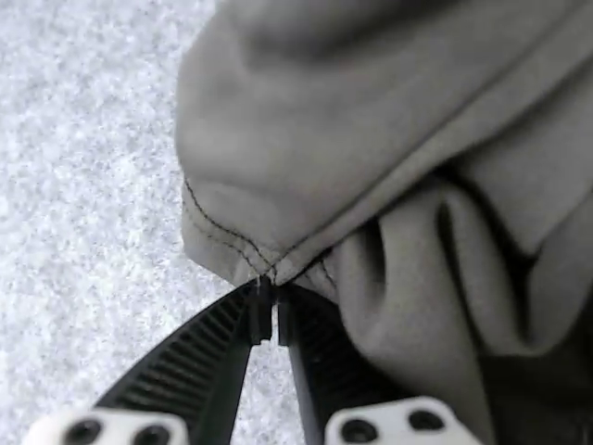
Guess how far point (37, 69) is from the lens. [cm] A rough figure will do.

15

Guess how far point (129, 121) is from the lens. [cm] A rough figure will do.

14

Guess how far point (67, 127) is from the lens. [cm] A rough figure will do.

15

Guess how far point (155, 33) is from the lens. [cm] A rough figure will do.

14

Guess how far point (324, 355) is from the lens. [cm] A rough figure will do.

9

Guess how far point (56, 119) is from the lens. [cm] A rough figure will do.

15

